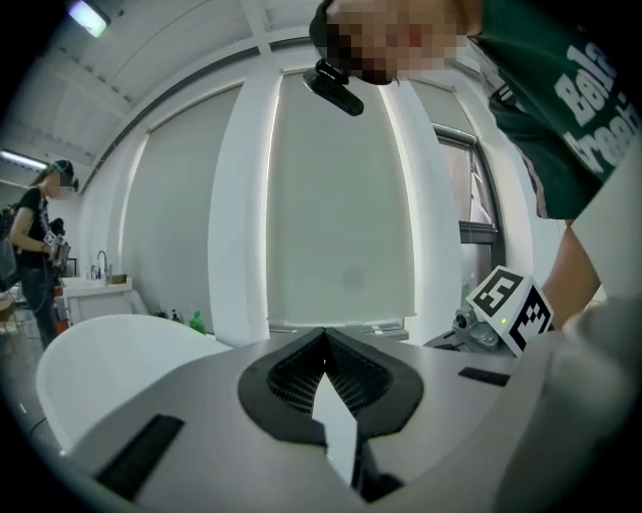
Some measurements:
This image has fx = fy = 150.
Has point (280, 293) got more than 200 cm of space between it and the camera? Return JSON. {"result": false}
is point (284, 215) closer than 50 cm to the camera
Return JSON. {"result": false}
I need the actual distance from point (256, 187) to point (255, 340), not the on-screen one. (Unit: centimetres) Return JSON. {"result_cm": 70.0}
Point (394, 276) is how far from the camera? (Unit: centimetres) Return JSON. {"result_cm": 69.1}
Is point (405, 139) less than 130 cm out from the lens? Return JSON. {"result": true}
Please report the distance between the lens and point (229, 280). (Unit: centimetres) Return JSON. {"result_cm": 57.0}
